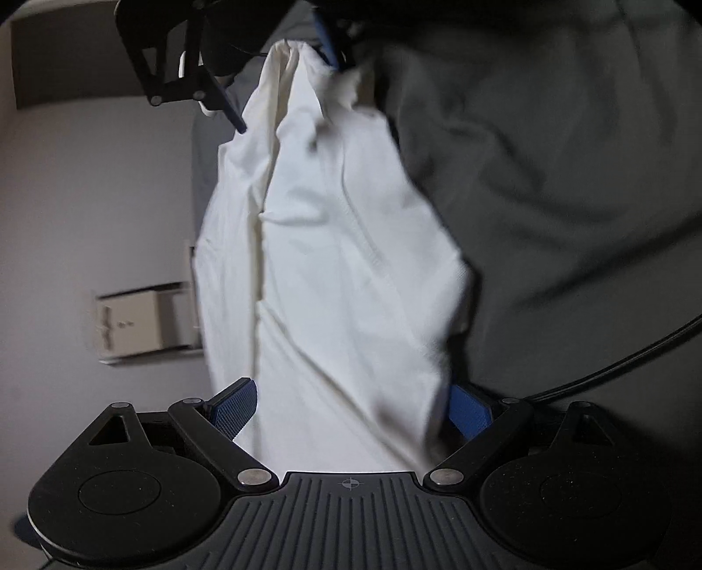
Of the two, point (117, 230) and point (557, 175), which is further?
point (117, 230)

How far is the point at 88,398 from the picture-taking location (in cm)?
121.5

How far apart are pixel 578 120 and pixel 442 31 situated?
0.346ft

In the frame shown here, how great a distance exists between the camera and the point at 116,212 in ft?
4.933

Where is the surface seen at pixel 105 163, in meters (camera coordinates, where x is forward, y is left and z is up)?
(1.492, 1.541, 0.890)

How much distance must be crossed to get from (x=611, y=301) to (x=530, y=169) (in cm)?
6.7

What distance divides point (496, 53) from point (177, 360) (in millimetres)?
1787

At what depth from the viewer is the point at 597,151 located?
0.094 m

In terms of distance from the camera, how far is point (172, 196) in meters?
1.723

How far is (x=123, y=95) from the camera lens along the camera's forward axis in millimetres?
1610

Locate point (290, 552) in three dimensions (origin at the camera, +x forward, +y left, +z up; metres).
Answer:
(0.044, 0.010, -0.043)

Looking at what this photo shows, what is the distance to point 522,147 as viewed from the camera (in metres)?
0.123

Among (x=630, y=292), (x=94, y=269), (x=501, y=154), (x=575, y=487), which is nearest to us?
(x=575, y=487)

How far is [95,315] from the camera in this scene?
133.8 centimetres

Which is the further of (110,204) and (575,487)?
(110,204)

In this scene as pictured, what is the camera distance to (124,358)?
1.382 metres

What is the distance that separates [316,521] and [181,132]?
2.462 metres
